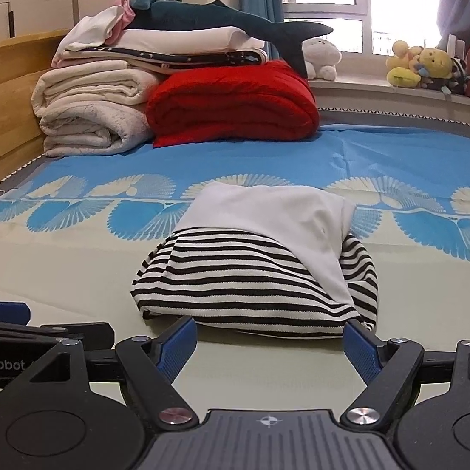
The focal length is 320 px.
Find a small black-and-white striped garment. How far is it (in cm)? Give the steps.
Position in the image: (229, 279)
Endpoints: (136, 278), (377, 288)
Size in the image = √((377 - 136)² + (288 - 278)²) = 241 px
True size ≈ 29.9 cm
Distance = focal length × true size / size in the image = 320 × 29.9 / 241 = 39.7 cm
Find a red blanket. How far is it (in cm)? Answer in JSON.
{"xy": [255, 103], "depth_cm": 92.0}
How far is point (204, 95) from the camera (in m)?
0.922
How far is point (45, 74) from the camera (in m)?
0.960
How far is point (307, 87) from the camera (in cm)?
102.4
